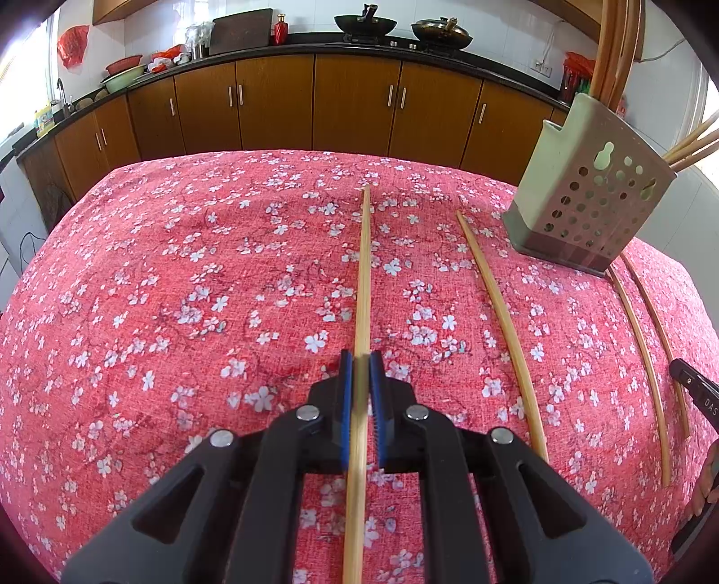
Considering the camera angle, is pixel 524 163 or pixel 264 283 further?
pixel 524 163

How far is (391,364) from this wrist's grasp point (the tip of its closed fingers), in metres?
0.016

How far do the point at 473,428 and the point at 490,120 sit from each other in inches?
55.99

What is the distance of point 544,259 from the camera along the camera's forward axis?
20.2 cm

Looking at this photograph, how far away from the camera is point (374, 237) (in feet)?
0.620

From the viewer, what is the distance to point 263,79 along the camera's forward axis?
93.9cm

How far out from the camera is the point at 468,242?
0.199 meters

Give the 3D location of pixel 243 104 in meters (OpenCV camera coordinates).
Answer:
(-0.560, -0.924, 1.035)

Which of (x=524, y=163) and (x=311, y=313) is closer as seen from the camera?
(x=311, y=313)

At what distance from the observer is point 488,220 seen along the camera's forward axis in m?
0.225

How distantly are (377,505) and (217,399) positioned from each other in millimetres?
86

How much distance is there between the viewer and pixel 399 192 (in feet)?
0.760

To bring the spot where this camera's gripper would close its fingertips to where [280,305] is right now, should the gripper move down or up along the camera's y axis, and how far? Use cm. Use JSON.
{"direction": "up", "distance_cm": 2.8}

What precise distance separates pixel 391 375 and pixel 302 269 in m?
0.081

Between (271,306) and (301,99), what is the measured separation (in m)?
1.292

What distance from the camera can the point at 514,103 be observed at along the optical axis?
94.0cm

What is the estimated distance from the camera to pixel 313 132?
117.7 cm

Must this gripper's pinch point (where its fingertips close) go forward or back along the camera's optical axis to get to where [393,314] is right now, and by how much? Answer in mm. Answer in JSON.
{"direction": "forward", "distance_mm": 21}

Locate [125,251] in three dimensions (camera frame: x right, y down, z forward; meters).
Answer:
(-0.186, -0.033, 0.160)

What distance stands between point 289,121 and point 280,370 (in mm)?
1362

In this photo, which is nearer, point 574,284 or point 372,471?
point 372,471

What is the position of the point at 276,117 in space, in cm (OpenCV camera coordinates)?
(-39.6, -85.6, 110.4)

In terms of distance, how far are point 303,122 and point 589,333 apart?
1.375 m

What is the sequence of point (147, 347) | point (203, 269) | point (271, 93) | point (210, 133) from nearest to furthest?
point (147, 347), point (203, 269), point (271, 93), point (210, 133)

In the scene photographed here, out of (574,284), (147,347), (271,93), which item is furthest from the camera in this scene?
(271,93)

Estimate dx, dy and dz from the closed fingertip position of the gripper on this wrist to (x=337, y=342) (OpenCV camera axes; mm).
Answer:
(-10, -10, 6)

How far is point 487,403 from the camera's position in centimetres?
12.1
